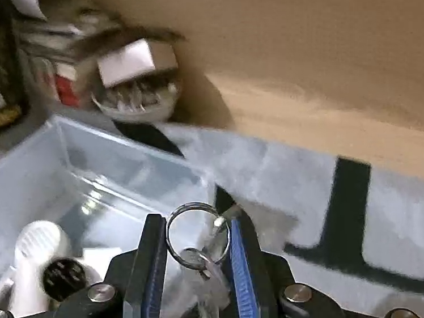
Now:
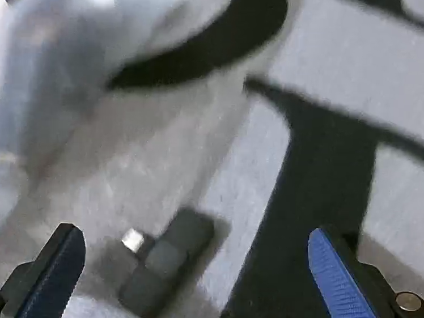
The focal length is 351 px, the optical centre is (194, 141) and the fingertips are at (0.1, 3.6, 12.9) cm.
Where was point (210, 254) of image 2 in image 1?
out of view
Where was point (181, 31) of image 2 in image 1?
[175, 308]
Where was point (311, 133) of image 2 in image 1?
out of view
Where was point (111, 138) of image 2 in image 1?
out of view
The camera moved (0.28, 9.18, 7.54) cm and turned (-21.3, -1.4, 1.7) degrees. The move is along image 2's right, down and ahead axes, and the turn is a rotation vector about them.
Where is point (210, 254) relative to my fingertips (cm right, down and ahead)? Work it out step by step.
Match in image 1: out of view, so can't triangulate
Depth: about 12.4 cm
Right of the camera = (x - centre x) * depth / focal length = (210 - 194) * 12.4 / 351 = 0.6 cm
Down from the camera = (y - centre y) * depth / focal length = (254 - 141) * 12.4 / 351 = 4.0 cm
From the fingertips = (right, down, depth) - fingertips = (0.6, 4.0, 12.4) - (0.1, 3.6, 12.9) = (0.5, 0.4, -0.5) cm
Would closing now pinch that exact spot? yes
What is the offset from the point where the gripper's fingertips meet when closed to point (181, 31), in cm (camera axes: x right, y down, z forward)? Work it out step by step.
Match in image 1: (175, 308)
Lens distortion: too large to triangulate
Depth: about 19.3 cm
Right of the camera: about -0.8 cm
Down from the camera: about -6.3 cm
From the fingertips = (right, down, depth) - fingertips = (-0.8, -6.3, 19.3) - (0.1, 3.6, 12.9) = (-0.9, -9.9, 6.4) cm
Would closing now pinch that exact spot? no
